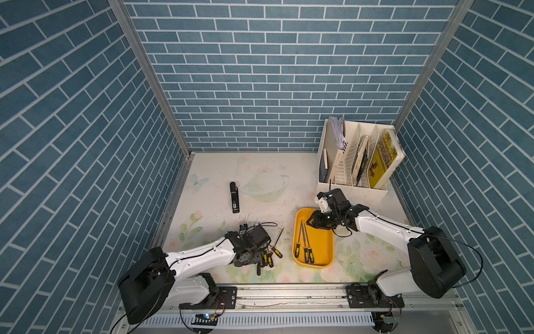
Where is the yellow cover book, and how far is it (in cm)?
(390, 155), 90.1 cm
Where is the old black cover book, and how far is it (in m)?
(358, 170), 1.035 m
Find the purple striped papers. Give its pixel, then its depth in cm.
(337, 124), 93.6 cm
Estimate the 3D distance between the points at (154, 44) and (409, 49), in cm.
103.0
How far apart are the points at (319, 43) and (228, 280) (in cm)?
99.8
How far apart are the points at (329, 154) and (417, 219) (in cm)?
52.7
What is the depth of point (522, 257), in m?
0.559
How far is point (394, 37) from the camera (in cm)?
80.5
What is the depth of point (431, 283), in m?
0.436
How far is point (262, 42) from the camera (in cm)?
81.0
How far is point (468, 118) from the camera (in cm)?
71.5
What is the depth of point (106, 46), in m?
0.677
